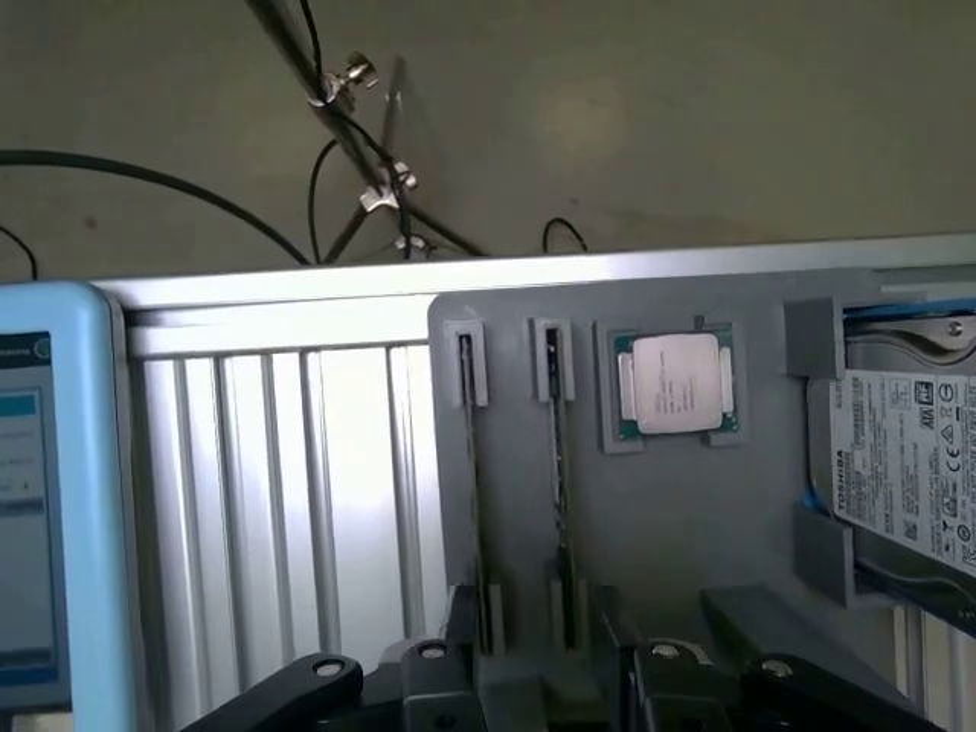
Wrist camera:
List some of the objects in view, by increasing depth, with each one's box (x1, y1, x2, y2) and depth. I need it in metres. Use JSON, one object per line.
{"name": "light blue tablet device", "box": [0, 282, 142, 732], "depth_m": 0.237}
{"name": "black metal tripod stand", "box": [249, 0, 486, 264], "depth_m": 0.449}

